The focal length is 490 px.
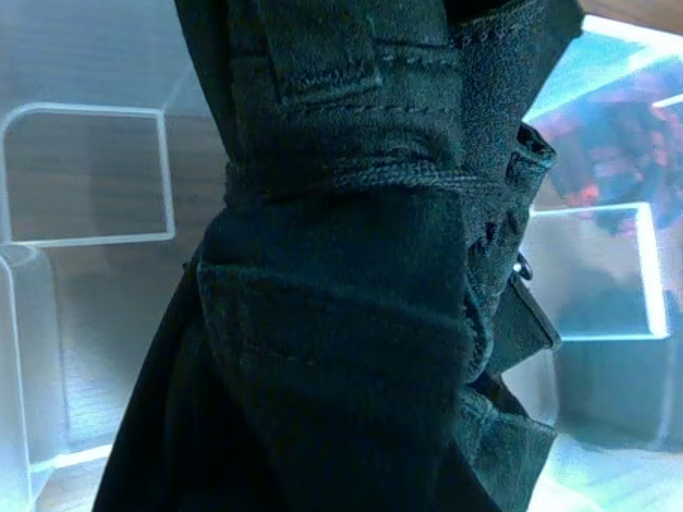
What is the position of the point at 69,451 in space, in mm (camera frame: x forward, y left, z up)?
(233, 130, -94)

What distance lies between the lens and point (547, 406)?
15.08 inches

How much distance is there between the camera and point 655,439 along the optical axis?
0.332 meters

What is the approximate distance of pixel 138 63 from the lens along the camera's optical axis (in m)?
0.262

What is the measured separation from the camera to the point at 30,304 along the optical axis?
0.230 meters

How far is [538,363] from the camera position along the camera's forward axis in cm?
38.3

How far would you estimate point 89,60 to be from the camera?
0.252 metres

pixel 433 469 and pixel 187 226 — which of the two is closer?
pixel 433 469

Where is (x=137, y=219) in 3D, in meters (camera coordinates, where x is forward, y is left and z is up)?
(0.251, 0.105, 0.019)

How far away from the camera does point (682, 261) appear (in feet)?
0.978

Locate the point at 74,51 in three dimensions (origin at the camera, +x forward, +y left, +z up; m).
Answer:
(0.250, 0.138, 0.105)

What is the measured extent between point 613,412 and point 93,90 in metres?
0.401

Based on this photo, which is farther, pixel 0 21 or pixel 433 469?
pixel 0 21

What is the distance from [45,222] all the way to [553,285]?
0.339 metres

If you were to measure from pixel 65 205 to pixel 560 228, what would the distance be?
33.2cm

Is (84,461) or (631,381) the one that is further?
(631,381)

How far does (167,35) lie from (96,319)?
159 millimetres

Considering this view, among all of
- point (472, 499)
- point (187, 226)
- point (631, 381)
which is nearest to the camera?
point (472, 499)

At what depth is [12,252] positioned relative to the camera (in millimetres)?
229

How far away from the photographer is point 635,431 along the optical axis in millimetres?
343

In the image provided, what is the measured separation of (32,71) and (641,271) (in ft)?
1.201

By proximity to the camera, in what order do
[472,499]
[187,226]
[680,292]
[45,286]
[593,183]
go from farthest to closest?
[593,183] > [680,292] > [187,226] > [45,286] > [472,499]

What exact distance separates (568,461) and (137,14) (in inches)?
16.28
